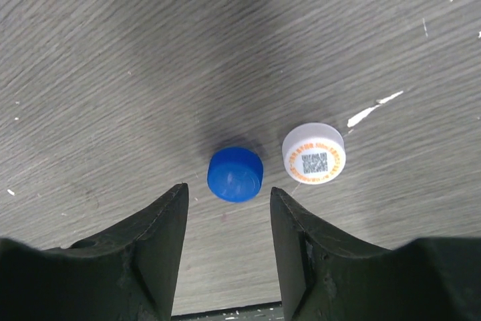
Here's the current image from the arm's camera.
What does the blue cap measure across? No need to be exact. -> About 3 cm, judging by the image.
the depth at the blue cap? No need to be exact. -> The camera is 15 cm from the blue cap.
